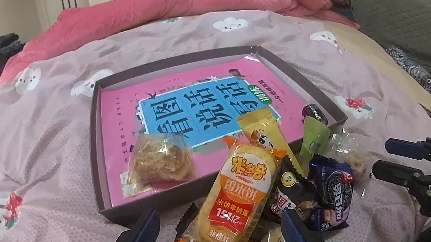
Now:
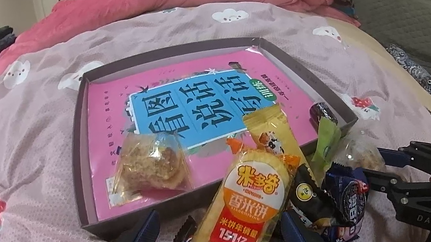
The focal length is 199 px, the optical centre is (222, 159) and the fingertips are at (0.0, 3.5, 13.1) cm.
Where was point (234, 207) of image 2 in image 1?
[228, 190]
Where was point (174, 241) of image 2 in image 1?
[179, 224]
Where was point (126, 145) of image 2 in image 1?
[138, 144]
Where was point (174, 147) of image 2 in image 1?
[180, 145]
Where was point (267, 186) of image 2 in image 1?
[256, 173]
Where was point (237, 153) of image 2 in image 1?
[232, 147]
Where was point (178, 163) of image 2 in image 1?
[184, 158]
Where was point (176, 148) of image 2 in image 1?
[181, 146]
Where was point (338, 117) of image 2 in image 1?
[328, 117]
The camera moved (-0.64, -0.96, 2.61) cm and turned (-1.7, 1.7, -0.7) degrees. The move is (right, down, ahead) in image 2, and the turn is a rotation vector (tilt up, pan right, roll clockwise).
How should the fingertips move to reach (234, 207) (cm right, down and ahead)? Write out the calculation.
Same point in image 1: (228, 190)
Lens distortion: small
Without the rotation = (228, 190) rotated by (1.7, -1.7, 0.7) degrees = (222, 184)
Parallax in y = 184 − 207 = -23 px
Pixels from centre = 184 − 159 = 25 px
Depth = (focal length × move down − pixels from centre × move ahead) / parallax = (199 × (-0.96) − 25 × 2.61) / (-23) = (-191.04 − 65.25) / (-23) = -256.29 / (-23) = 11.1 cm
Right of the camera = (x − centre x) × depth / focal length = (234 − 222) × 11.1 / 199 = 0.7 cm
Down from the camera = (y − centre y) × depth / focal length = (207 − 159) × 11.1 / 199 = 2.7 cm
From the fingertips = (right, down, depth) − fingertips = (0.7, 2.7, 11.1) − (0.0, 3.5, 13.1) = (0.7, -0.8, -2.0) cm
Between the fingers? maybe
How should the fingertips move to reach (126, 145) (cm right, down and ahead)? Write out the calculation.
Same point in image 1: (138, 144)
Lens distortion: small
Without the rotation = (138, 144) rotated by (1.7, -1.7, 0.7) degrees = (131, 137)
Parallax in y = 137 − 145 = -8 px, too small to triangulate
Estimated depth ≈ 15.4 cm
Right of the camera ≈ -8.1 cm
Down from the camera ≈ -1.2 cm
From the fingertips = (right, down, depth) − fingertips = (-8.1, -1.2, 15.4) − (0.0, 3.5, 13.1) = (-8.1, -4.7, 2.3) cm
Between the fingers? no
